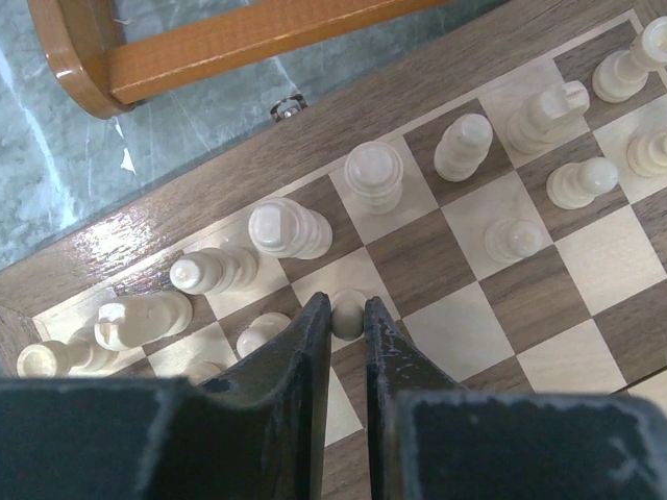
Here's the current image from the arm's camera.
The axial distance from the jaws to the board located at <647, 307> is 0.6 centimetres.
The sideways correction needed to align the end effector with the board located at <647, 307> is 10.6 centimetres right.
